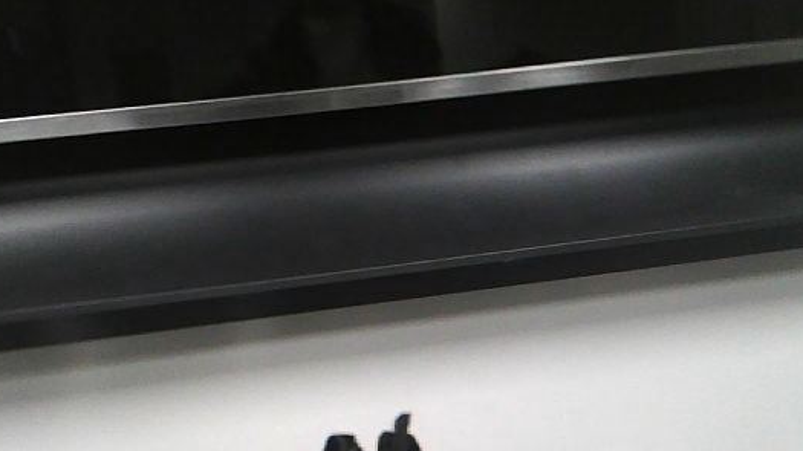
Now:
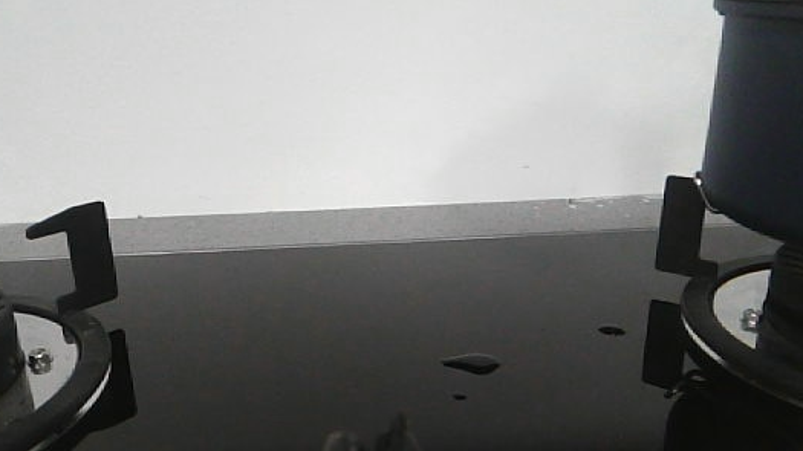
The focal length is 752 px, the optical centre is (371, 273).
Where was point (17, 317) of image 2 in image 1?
out of view
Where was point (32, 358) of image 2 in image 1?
out of view
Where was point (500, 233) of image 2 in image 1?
out of view
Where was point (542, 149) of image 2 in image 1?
out of view
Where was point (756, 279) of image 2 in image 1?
out of view
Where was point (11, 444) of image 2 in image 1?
out of view
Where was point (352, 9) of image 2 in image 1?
out of view
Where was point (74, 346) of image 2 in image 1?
out of view
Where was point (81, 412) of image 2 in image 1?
out of view
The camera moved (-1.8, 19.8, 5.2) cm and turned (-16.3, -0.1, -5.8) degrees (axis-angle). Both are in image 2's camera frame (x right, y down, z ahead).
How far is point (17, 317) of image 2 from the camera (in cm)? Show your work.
Match in image 1: out of view, so can't triangulate
Estimated depth ≈ 36.5 cm
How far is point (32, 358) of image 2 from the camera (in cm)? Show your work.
Match in image 1: out of view, so can't triangulate
Estimated depth ≈ 32.9 cm
